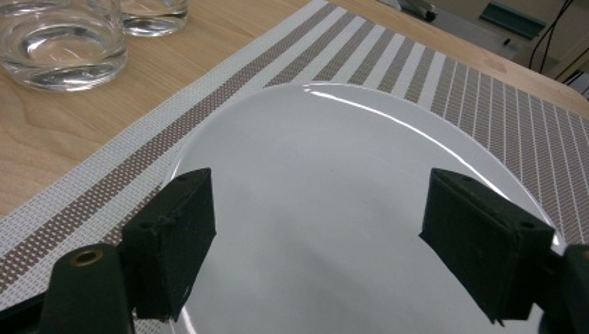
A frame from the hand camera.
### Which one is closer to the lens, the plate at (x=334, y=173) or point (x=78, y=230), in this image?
Point (x=78, y=230).

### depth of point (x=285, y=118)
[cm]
Close to 18.0 centimetres.

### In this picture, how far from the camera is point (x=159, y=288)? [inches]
Looks like 2.5 inches.

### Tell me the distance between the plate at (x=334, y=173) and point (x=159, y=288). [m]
It's about 0.119 metres.

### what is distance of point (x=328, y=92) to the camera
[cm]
Maybe 19.5 centimetres.

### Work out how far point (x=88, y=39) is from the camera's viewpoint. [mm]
182 millimetres from the camera.

